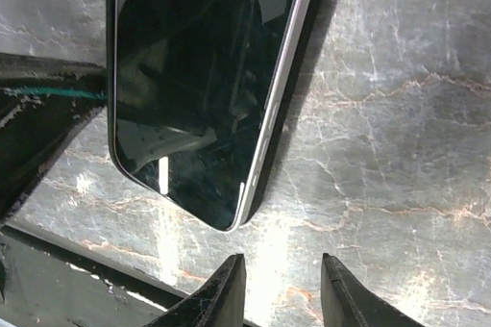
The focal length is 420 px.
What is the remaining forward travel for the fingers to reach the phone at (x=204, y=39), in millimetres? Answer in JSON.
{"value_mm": 61}
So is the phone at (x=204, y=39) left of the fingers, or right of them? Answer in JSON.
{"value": "left"}
